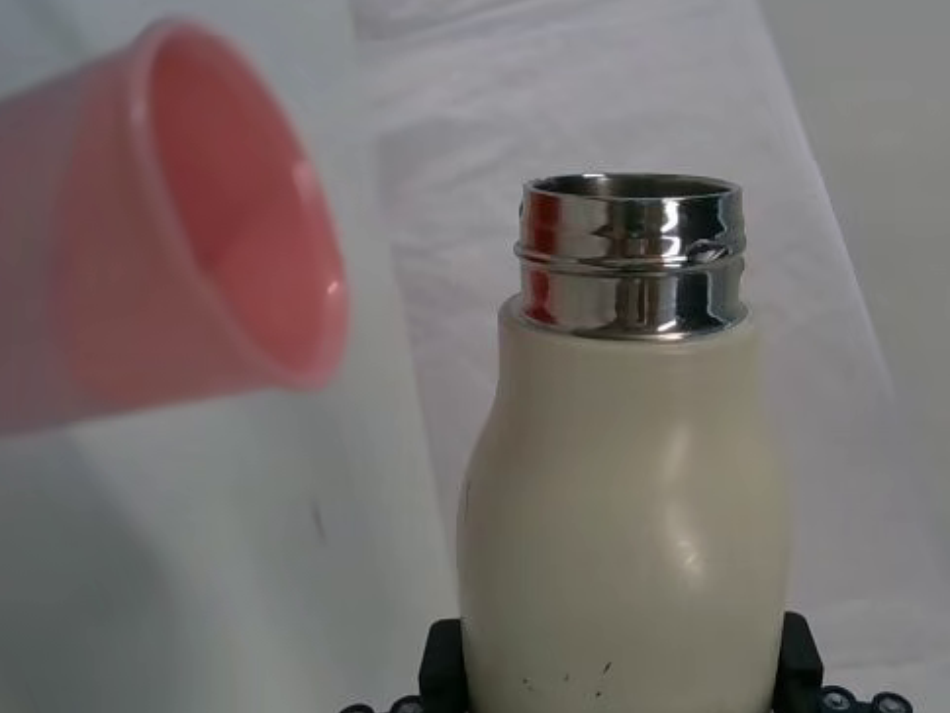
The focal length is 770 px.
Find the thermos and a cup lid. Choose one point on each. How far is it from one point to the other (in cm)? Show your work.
Thermos: pixel (625, 537), depth ~ 13.0 cm
Cup lid: pixel (142, 222), depth ~ 11.2 cm
Offset across the image ~ 8.7 cm
Depth offset = 13.0 - 11.2 = 1.8 cm
Distance = sqrt(offset across the image**2 + depth offset**2) = sqrt(8.7**2 + 1.8**2) = 8.9 cm
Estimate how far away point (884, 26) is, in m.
0.692
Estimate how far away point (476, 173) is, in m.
0.595
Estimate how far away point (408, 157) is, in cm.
60.4
